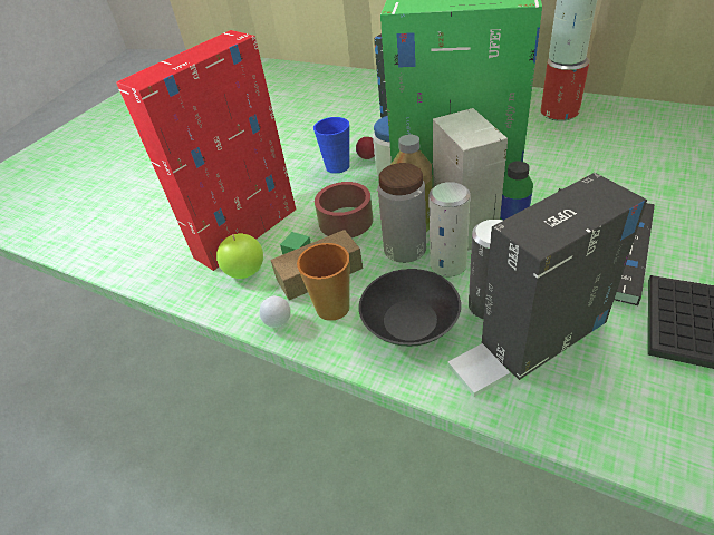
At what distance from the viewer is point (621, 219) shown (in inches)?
20.88

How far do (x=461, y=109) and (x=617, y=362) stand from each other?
398 millimetres

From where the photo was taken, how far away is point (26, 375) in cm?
162.1

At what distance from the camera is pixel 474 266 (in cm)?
64.2

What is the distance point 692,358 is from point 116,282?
2.637 ft

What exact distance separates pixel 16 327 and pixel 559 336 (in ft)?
5.972

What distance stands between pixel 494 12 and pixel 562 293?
0.365 m

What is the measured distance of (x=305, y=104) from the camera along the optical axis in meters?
1.211

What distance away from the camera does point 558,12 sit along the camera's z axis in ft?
3.012

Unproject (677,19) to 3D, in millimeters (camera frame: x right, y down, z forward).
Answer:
(580, -449, 948)

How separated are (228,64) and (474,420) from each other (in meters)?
0.549

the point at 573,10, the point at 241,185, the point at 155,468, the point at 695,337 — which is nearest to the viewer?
the point at 695,337

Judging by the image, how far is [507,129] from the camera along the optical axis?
2.505ft

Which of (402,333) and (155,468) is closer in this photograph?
(402,333)

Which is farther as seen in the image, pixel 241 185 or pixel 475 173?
pixel 241 185

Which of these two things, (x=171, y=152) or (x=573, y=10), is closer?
(x=171, y=152)

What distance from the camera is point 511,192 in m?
0.773

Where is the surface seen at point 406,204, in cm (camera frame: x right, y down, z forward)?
(6.7, -8.5, 70.9)

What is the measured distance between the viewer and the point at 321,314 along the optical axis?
0.719 m

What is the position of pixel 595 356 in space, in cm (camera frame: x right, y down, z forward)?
(28.9, 10.8, 63.6)

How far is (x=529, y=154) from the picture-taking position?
0.963 meters

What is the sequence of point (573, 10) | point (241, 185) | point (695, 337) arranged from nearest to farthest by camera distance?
point (695, 337), point (241, 185), point (573, 10)

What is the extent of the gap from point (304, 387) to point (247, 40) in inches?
39.50
